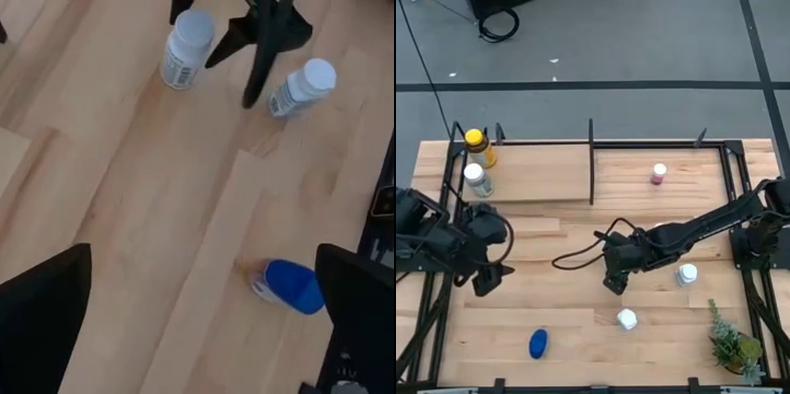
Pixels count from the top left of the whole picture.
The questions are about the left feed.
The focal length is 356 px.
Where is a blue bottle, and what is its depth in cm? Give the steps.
Position in the image: (289, 287)
Endpoints: (282, 304), (297, 262)
Size in the image = √((297 − 282)² + (304 − 262)²) = 45 px
Actual size ≈ 4.5 cm
Depth = focal length × actual size ÷ size in the image = 356 × 4.5 ÷ 45 = 35.6 cm
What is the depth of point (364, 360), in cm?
8.4
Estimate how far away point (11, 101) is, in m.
0.416
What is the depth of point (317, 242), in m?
0.459
